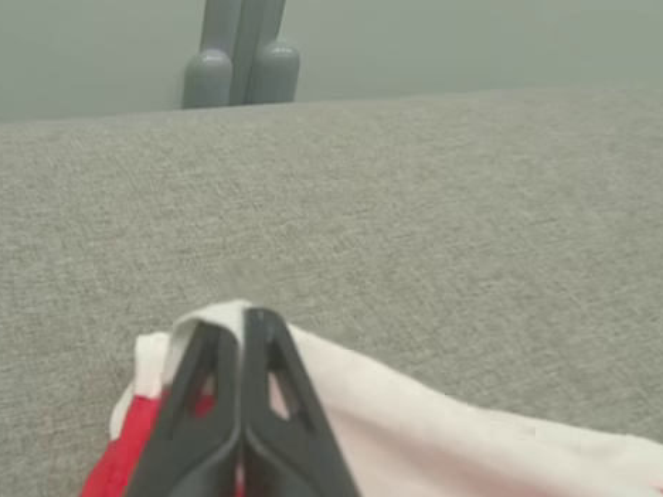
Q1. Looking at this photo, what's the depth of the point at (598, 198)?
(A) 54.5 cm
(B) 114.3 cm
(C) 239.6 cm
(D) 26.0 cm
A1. D

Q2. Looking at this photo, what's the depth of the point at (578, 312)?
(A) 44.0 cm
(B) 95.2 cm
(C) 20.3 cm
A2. C

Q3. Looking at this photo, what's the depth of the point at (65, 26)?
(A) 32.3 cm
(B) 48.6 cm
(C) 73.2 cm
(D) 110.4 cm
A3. B

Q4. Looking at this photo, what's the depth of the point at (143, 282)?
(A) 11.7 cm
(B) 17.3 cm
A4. B

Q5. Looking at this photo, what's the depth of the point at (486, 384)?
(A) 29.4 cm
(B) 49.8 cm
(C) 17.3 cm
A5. C

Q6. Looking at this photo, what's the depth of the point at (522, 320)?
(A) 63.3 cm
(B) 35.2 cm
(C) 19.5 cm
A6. C

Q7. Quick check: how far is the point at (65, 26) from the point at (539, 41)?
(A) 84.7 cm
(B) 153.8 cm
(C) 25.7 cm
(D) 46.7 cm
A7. D

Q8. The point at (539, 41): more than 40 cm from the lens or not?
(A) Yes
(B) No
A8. A

